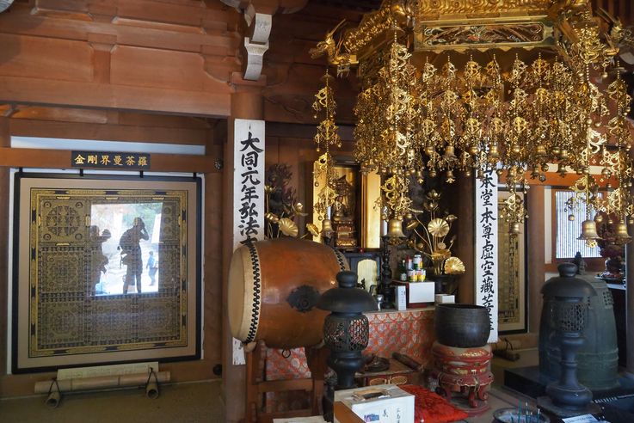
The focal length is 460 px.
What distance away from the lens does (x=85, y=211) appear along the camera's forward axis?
4.90m

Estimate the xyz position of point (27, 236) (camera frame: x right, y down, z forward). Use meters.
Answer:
(-2.95, 0.26, 4.71)

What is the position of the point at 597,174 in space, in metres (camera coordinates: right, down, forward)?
(3.83, -0.50, 6.32)

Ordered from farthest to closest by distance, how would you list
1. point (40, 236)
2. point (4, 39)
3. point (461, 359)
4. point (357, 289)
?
point (40, 236) > point (461, 359) > point (4, 39) > point (357, 289)

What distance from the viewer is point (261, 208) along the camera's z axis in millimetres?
3668

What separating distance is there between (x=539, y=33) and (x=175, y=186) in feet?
12.7

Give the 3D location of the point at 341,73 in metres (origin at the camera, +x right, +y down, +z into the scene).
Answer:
(0.18, -1.00, 3.34)

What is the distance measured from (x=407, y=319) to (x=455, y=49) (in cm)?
248

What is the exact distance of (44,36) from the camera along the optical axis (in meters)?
3.19

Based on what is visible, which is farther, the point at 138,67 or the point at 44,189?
the point at 44,189

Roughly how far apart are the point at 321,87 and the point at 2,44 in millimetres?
2348

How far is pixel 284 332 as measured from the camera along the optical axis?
3.06 metres

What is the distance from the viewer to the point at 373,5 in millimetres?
4012

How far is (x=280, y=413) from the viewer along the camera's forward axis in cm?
319

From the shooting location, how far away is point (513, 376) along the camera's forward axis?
4.77 m

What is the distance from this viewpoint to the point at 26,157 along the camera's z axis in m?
4.57

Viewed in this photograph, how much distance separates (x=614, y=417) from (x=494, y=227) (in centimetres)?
184

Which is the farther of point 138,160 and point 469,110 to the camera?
point 138,160

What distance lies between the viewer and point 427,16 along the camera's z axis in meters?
2.74

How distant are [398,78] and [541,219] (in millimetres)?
4607

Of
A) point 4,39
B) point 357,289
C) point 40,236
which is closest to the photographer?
point 357,289

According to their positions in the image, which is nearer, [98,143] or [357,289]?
[357,289]

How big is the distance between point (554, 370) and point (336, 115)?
334cm
